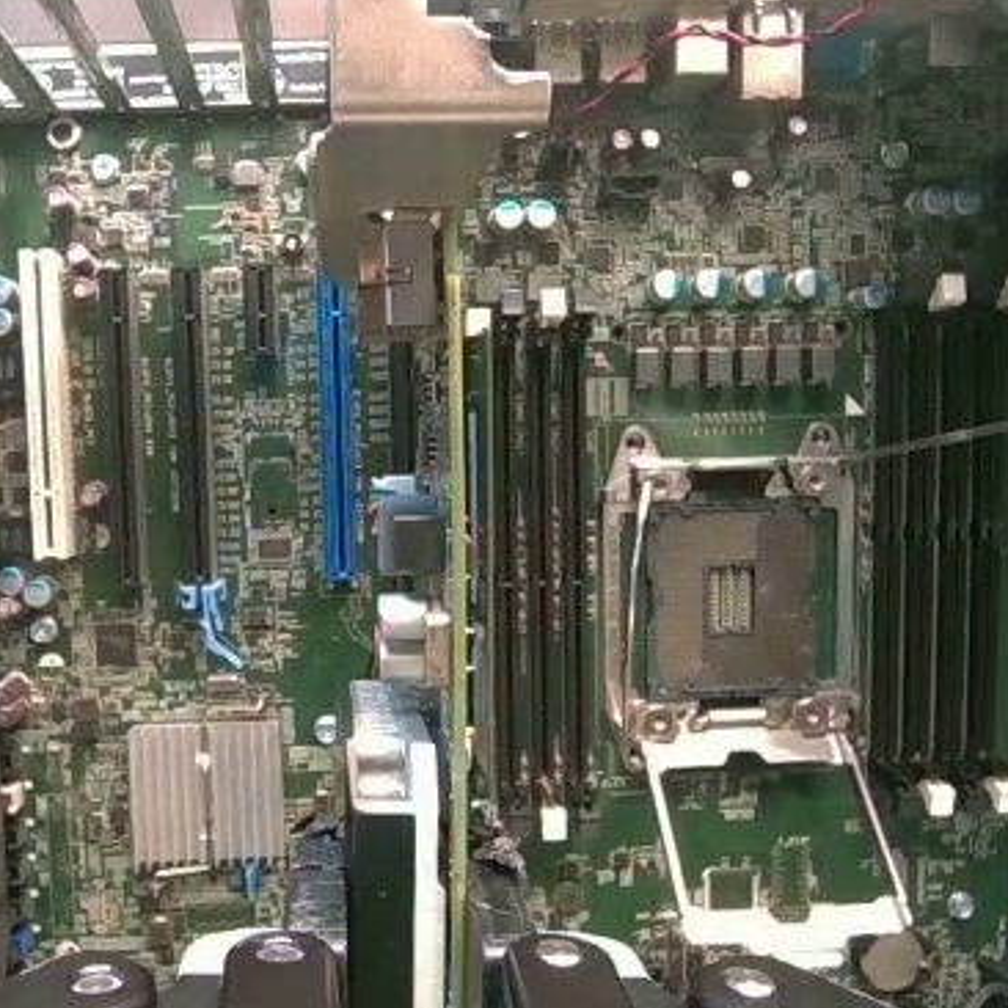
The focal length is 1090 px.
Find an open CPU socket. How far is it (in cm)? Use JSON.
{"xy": [736, 593], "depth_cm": 32.3}
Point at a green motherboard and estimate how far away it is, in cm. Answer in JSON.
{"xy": [185, 552], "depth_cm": 31.9}
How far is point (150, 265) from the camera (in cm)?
31.2
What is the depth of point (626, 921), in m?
0.333
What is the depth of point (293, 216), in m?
0.312
